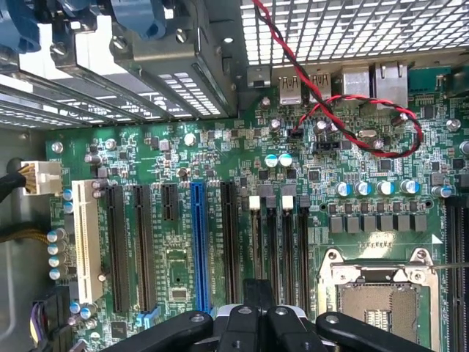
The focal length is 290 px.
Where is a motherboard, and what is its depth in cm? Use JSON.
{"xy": [173, 212], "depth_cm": 19.6}
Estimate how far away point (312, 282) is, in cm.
19.6
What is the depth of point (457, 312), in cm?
18.4
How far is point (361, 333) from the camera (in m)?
0.084
